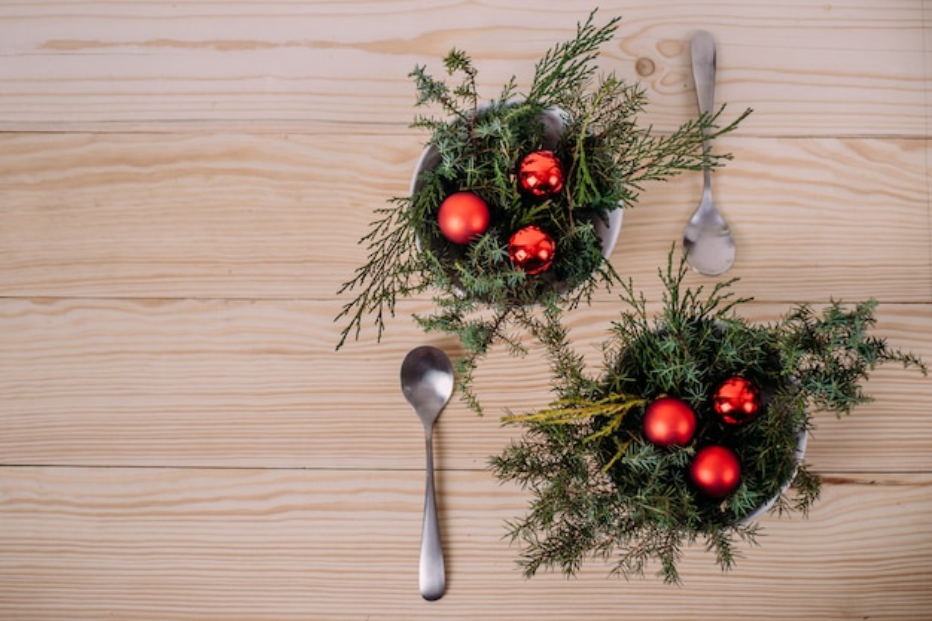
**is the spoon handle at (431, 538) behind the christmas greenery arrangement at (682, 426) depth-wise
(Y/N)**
Y

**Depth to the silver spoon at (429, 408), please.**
About 28.8 inches

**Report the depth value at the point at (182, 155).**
About 29.6 inches

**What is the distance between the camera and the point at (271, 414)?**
About 29.4 inches

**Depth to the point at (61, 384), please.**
About 29.7 inches

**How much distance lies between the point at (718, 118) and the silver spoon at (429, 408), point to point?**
About 11.6 inches

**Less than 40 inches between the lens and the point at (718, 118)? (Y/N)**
Y

